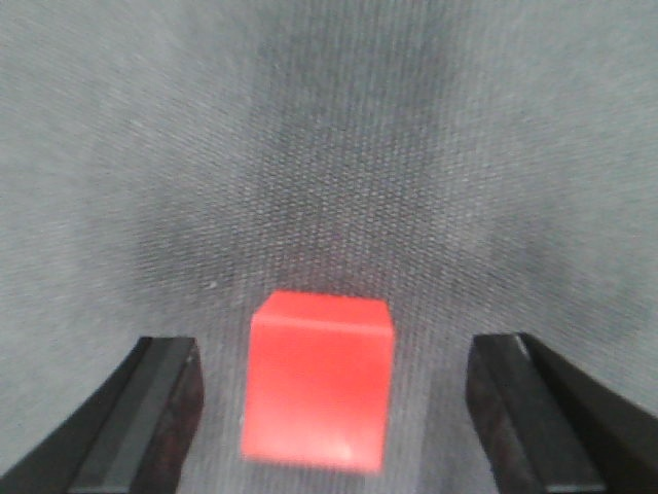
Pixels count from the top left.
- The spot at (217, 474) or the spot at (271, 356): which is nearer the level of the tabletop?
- The spot at (217, 474).
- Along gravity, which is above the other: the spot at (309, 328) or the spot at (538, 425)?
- The spot at (538, 425).
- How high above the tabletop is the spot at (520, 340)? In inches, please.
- 1.6in.
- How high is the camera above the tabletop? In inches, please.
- 5.9in.
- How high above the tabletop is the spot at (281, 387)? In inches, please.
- 1.4in.
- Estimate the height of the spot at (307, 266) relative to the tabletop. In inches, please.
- 0.0in.
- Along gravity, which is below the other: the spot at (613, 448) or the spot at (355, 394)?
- The spot at (355, 394).
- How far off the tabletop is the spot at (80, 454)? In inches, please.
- 3.0in.
